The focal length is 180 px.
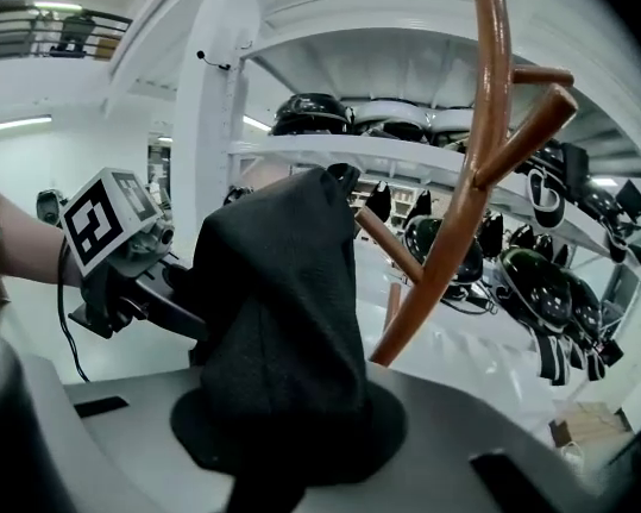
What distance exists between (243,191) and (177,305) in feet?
1.925

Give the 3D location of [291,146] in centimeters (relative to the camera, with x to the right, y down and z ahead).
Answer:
(-8.3, -35.0, 51.8)

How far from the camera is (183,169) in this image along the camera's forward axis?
57.6 centimetres

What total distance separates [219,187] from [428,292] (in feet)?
2.608

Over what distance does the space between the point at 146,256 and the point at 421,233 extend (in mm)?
785

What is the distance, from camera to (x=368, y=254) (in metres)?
0.871

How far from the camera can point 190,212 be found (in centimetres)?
62.2

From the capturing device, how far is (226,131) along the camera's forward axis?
1.924 feet

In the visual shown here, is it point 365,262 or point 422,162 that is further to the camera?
point 365,262

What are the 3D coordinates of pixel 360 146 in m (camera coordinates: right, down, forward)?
(0.116, -0.299, 0.452)

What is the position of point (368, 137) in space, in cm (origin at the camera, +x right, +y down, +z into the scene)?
(13.5, -32.2, 43.9)

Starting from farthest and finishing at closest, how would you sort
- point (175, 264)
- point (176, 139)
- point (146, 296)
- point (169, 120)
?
1. point (169, 120)
2. point (176, 139)
3. point (175, 264)
4. point (146, 296)

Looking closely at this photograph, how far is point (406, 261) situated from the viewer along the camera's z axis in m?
0.169

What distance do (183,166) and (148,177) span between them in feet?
13.269

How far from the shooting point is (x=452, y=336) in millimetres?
469

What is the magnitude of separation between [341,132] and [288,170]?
620mm

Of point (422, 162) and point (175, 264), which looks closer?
point (175, 264)

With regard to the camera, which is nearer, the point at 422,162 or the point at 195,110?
the point at 422,162

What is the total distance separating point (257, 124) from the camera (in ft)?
10.147

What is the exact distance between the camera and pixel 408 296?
0.191 metres

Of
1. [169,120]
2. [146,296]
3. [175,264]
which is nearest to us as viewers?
[146,296]

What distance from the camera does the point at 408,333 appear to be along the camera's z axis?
19.6cm

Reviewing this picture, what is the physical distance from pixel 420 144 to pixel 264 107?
12.405 ft
